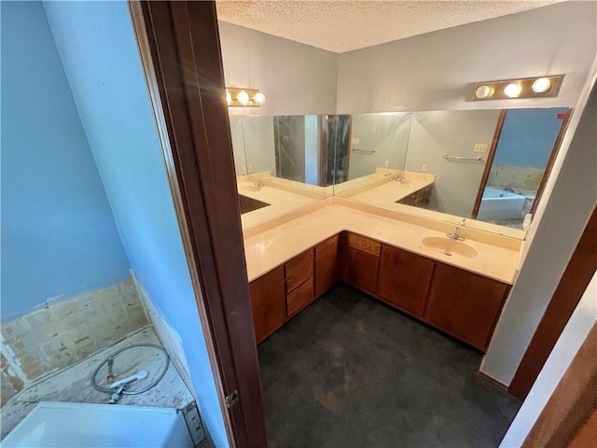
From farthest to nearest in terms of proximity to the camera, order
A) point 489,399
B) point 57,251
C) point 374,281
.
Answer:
1. point 374,281
2. point 489,399
3. point 57,251

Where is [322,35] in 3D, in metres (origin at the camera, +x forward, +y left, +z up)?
(2.00, -0.19, 1.53)

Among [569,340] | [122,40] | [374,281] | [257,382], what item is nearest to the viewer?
[122,40]

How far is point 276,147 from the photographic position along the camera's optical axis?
231 centimetres

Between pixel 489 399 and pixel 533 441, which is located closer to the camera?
pixel 533 441

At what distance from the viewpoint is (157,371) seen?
3.92 ft

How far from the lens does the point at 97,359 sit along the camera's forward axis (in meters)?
1.26

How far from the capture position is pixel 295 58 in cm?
219

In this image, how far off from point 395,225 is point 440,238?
412mm

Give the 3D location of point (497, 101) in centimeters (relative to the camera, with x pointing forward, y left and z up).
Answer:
(182, -147, 91)

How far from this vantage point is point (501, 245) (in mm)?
2021

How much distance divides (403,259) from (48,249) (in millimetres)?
2212

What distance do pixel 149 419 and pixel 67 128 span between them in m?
1.24

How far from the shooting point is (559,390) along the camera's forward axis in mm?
556

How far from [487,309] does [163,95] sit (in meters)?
2.20

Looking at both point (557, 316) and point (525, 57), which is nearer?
point (557, 316)

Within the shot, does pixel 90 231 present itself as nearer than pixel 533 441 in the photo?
No

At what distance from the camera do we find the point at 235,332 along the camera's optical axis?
0.67 m

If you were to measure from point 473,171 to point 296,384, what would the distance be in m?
2.17

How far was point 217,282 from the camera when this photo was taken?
58cm

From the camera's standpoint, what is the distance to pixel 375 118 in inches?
97.8

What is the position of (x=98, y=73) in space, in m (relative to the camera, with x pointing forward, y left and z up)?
(0.64, 0.52, 0.39)

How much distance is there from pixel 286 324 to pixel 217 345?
170 cm
